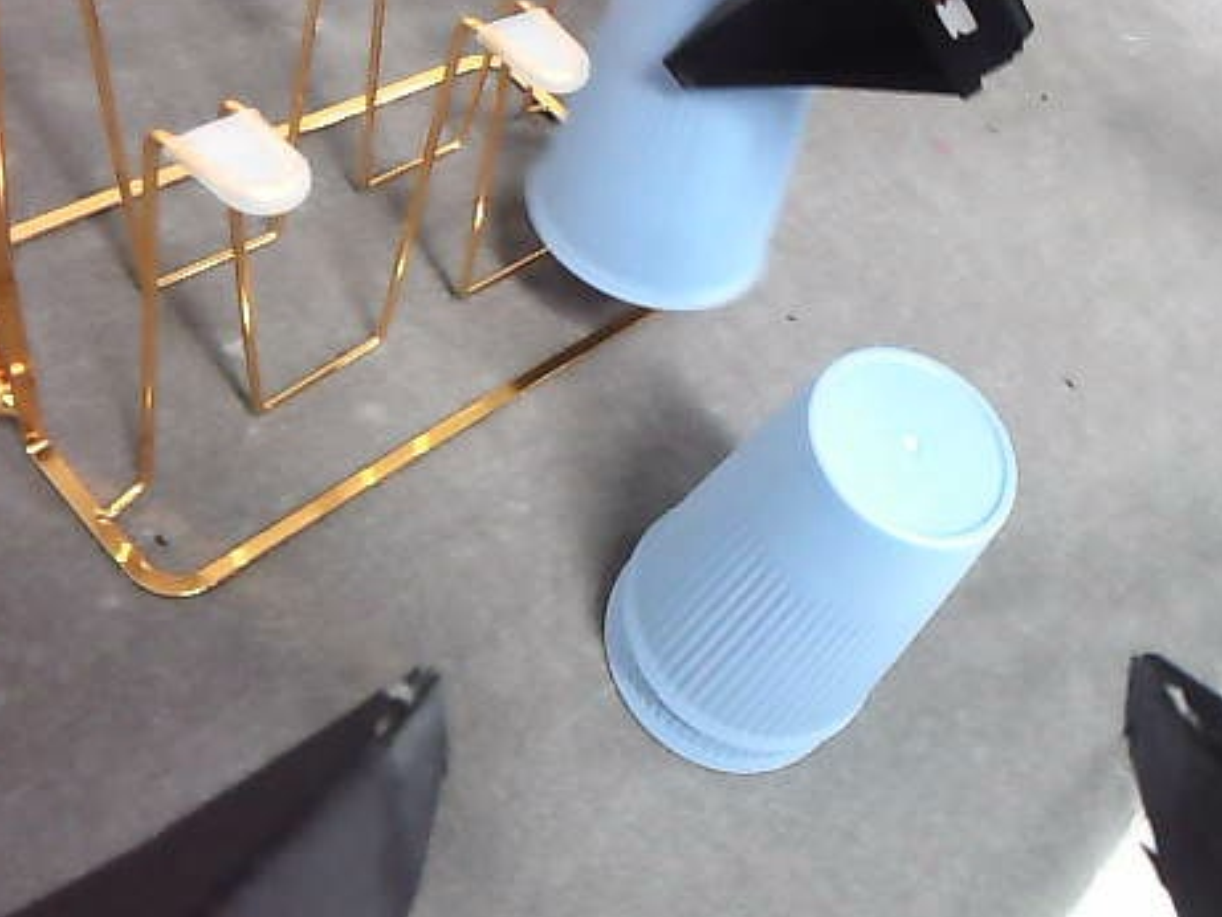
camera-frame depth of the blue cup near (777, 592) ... 30.1 cm
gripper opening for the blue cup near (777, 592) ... 7.0 cm
